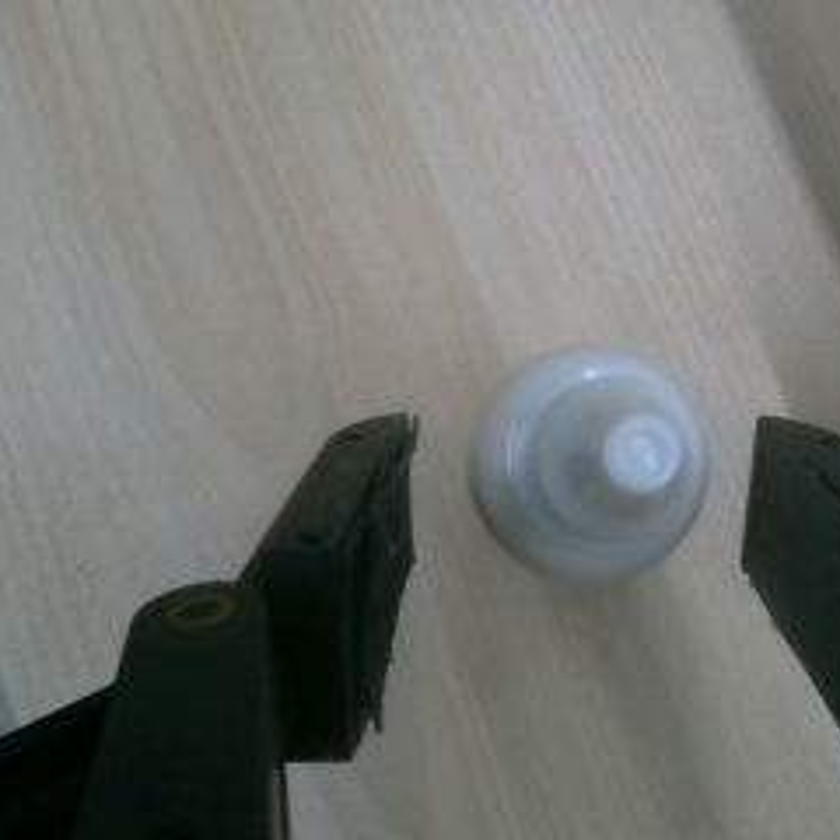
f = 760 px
### open gripper how much for the small white bottle at (593, 460) in m? Round it. Just the number.
0.04

